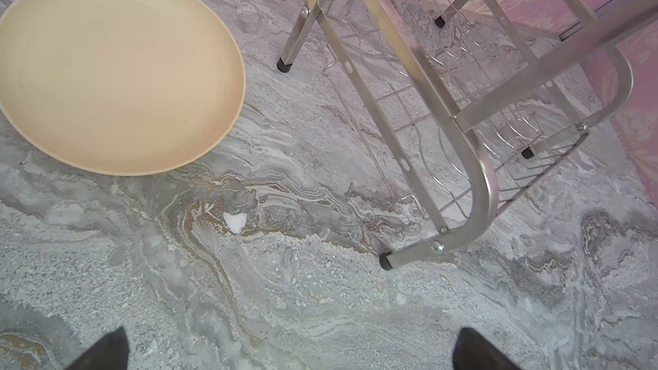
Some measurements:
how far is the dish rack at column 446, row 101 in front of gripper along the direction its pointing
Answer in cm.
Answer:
Looks like 15.8 cm.
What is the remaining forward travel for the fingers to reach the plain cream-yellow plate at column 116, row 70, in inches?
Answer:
Roughly 9.8 in.
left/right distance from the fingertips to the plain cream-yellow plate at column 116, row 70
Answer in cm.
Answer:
15.7 cm left or so.
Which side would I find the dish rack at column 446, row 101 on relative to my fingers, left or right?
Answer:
I'd say right.
